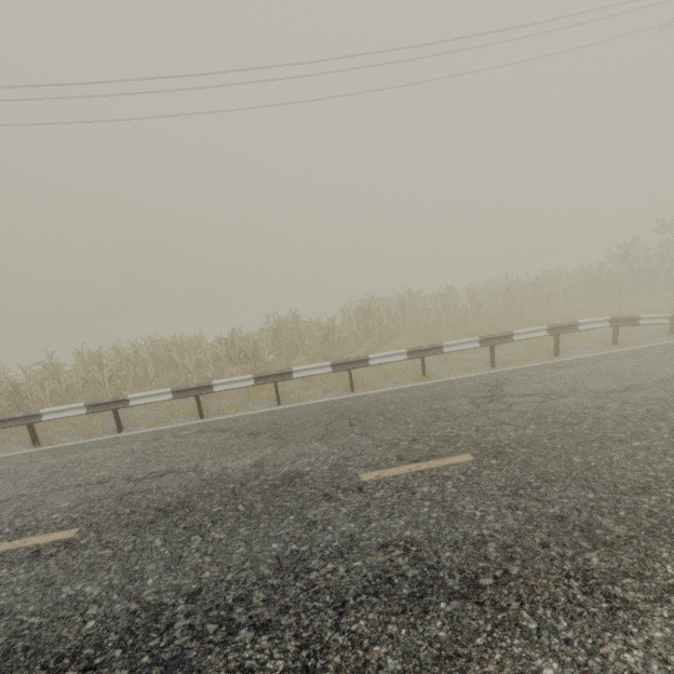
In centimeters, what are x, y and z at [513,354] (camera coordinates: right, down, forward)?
(545, 56, 1070)

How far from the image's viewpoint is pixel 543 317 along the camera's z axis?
14.7 meters

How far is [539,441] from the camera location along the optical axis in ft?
18.2

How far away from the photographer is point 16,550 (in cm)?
469

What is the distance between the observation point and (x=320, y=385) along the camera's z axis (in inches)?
406

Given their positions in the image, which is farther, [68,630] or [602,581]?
[68,630]

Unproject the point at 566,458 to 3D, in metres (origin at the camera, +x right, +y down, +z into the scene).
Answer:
(3.33, 1.77, 5.03)

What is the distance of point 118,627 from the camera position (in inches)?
136

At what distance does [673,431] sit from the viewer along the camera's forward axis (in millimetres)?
5314

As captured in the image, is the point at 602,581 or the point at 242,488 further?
the point at 242,488

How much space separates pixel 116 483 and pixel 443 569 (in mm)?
5516

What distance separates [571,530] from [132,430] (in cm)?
930

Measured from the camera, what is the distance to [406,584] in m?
3.49

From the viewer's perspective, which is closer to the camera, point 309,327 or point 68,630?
point 68,630

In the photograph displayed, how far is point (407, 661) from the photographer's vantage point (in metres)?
2.86

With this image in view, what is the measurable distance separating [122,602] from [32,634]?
31.9 inches

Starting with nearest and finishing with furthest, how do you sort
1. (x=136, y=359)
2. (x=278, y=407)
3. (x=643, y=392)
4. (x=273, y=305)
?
(x=643, y=392), (x=278, y=407), (x=136, y=359), (x=273, y=305)

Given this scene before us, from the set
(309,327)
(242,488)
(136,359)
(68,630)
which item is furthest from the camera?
(309,327)

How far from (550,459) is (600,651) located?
2615 millimetres

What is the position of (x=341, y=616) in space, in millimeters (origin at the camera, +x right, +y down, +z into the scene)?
(43, 2635, 3275)

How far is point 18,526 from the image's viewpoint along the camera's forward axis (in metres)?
5.19
